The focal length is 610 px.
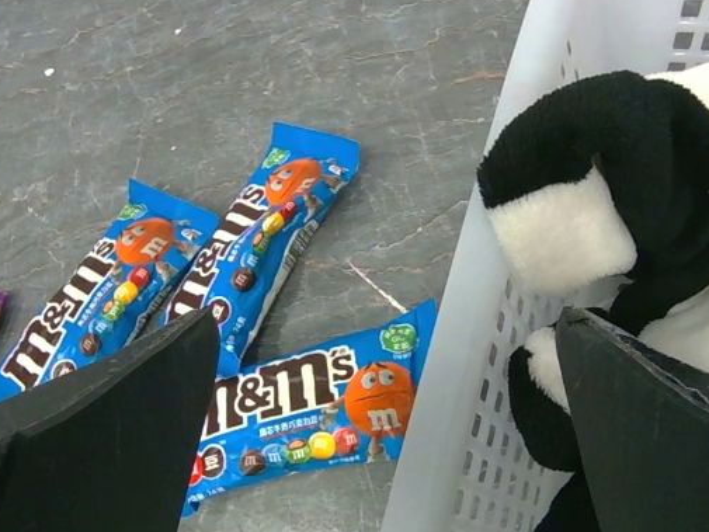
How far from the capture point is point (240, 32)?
0.389m

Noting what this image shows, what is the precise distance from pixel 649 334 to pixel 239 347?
6.65 inches

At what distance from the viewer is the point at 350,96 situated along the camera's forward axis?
343 millimetres

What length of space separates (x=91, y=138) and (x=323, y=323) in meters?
0.207

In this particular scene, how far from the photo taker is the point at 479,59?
329 millimetres

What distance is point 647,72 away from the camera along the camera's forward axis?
0.776 ft

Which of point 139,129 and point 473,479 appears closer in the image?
point 473,479

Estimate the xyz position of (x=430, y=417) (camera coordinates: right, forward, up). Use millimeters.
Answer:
(20, 159, -40)

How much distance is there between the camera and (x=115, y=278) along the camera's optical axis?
306mm

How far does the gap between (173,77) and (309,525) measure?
28.1 centimetres

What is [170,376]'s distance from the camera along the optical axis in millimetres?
119

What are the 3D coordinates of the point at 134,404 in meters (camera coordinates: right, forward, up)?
(-0.036, 0.104, -0.023)

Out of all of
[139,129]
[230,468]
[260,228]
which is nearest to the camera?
[230,468]

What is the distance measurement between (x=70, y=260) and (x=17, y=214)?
0.060 meters

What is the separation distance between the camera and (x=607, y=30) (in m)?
0.218

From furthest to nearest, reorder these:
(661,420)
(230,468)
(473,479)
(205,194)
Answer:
(205,194), (230,468), (473,479), (661,420)

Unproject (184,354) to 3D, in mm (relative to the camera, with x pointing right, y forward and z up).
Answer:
(-35, 127, -18)

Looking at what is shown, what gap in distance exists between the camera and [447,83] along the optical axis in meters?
0.328

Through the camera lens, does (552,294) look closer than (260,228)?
Yes

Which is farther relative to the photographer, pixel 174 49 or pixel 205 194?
pixel 174 49

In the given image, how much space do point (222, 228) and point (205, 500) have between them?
0.125 m

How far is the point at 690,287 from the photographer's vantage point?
0.190 meters

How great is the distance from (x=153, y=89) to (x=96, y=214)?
0.296ft
